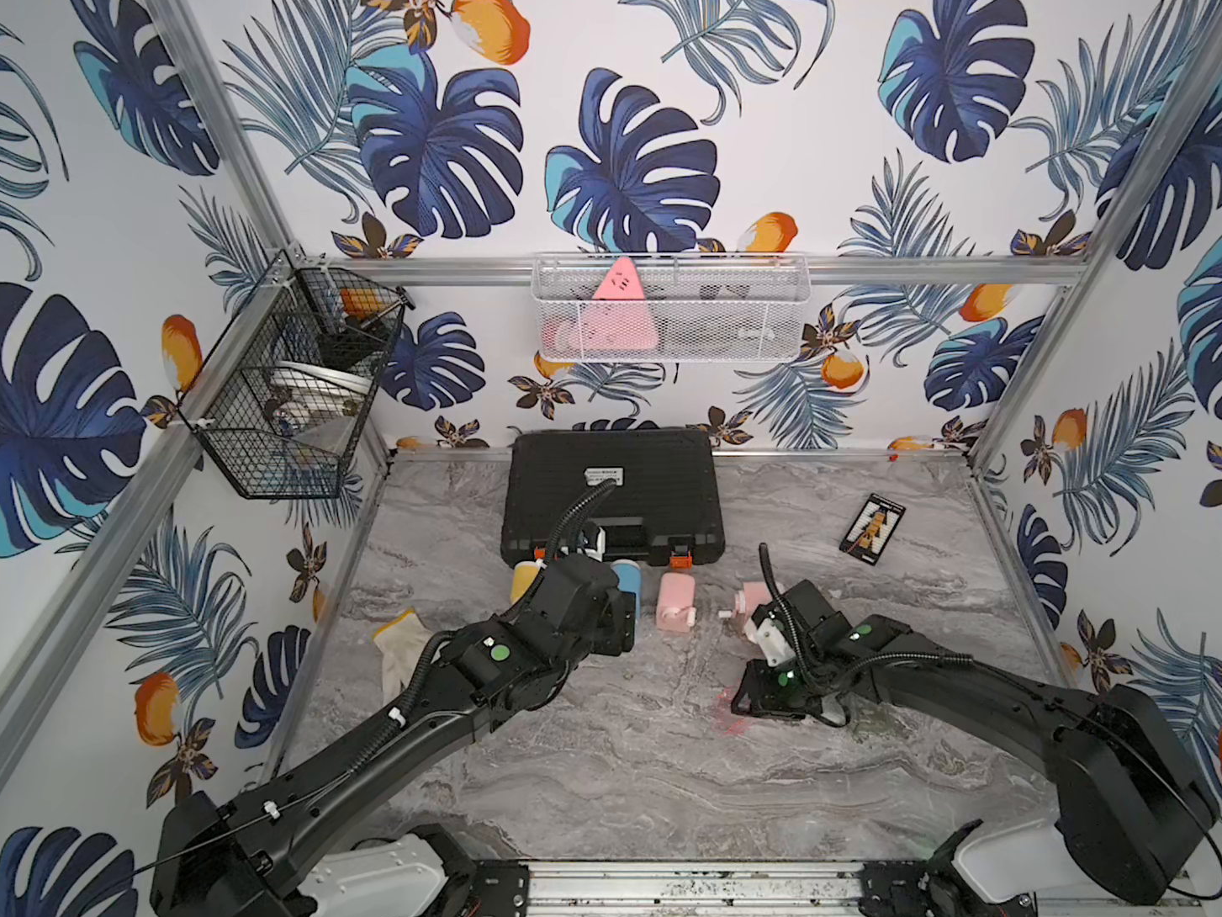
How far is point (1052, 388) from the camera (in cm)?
109.2
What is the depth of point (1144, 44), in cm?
74.8
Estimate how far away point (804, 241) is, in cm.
93.6
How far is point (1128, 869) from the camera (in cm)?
43.9
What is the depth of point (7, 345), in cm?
53.6
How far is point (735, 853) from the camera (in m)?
0.797
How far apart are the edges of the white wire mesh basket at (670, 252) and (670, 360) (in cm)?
16.4
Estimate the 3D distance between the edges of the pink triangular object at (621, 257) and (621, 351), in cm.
13.2
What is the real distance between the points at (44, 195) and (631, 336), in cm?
62.2
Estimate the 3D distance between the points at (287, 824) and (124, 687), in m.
0.399
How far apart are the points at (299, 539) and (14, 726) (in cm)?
52.7
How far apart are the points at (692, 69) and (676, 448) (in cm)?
57.2
